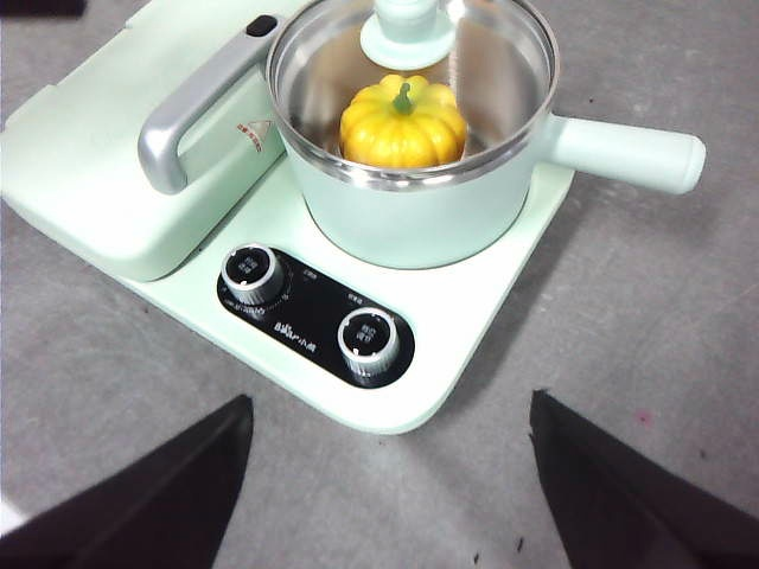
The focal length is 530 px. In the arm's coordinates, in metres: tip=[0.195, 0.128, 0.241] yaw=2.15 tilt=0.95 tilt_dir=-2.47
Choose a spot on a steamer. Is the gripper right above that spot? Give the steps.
Steamer: pixel (415, 219)
Spot straight below the gripper: (437, 544)
Error right in the image: about 0.001 m
Error up in the image: about 0.140 m
Image right, in the arm's axes = (cos(yaw), sin(yaw)) = (cos(2.15), sin(2.15)) = (-0.547, 0.837)
Image up, in the arm's axes = (-sin(yaw), cos(yaw)) = (-0.837, -0.547)
Move = error right * image right + error up * image up = 0.001 * (-0.547, 0.837) + 0.140 * (-0.837, -0.547) = (-0.118, -0.076) m
Goal = tip + move = (0.195, 0.128) + (-0.118, -0.076) = (0.077, 0.052) m
Length of the move = sqrt((-0.118)^2 + (-0.076)^2) = 0.140 m
Lined up (within 0.02 m)? 0.140 >= 0.02, so no
